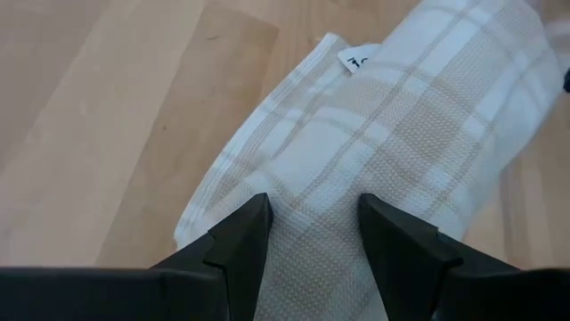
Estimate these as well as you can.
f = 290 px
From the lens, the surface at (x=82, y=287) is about 3cm away.
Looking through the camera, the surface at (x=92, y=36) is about 14cm away.
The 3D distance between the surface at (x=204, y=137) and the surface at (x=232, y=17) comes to 8cm.
